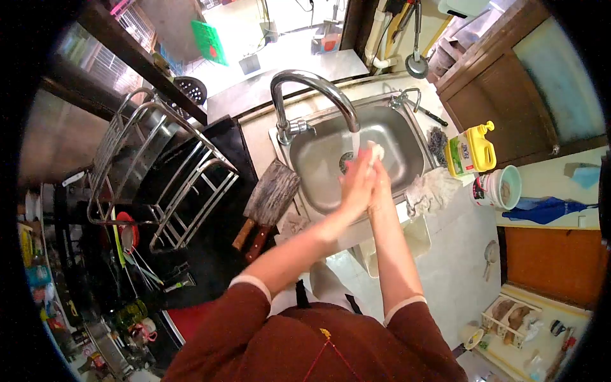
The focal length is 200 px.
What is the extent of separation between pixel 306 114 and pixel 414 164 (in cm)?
46.5

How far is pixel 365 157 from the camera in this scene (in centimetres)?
41.2

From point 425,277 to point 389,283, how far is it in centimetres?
138.1

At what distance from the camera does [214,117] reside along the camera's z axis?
61.7 centimetres

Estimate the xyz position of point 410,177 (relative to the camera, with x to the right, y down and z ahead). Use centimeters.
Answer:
(37.7, -9.0, 71.6)

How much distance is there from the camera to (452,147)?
55.7 cm

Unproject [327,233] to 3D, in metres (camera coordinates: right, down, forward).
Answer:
(0.021, 0.063, 0.370)

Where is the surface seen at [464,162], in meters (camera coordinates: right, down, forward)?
(0.494, -0.124, 0.508)

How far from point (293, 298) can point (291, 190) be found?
12.89 inches

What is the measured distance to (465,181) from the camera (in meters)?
0.608

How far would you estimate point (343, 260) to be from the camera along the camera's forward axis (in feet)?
4.417

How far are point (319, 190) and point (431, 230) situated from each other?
117.2 cm

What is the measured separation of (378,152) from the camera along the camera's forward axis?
1.392 feet

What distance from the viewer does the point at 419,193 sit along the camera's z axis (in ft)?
1.841

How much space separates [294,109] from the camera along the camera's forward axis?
0.622 metres

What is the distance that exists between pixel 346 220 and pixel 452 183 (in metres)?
0.512

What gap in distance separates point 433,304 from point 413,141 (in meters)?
1.602

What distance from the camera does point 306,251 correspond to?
356mm
